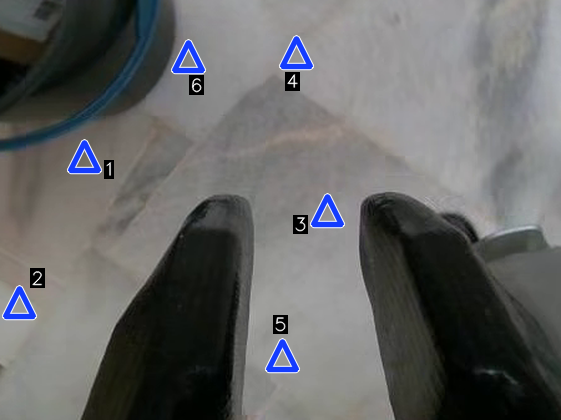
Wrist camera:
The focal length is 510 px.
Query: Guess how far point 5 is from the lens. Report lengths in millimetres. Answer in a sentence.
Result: From where the picture was taken, point 5 is about 664 mm away.
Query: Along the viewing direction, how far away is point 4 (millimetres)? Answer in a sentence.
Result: Judging by eye, point 4 is 618 mm from the camera.
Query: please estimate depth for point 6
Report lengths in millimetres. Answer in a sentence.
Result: The camera's distance to point 6 comes out to 636 mm.
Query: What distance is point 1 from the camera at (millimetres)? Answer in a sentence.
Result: The estimated depth of point 1 from the camera is 673 mm.
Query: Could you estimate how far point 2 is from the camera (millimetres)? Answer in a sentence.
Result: The range from the camera to point 2 is 717 mm.
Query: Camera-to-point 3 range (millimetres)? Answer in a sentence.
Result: From the viewpoint of this photo, point 3 is 631 mm away.
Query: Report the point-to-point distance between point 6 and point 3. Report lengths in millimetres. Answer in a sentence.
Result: The real-world distance between point 6 and point 3 is approximately 264 mm.
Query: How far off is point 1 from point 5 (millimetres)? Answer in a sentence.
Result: From point 5 to point 1 it is 372 mm.
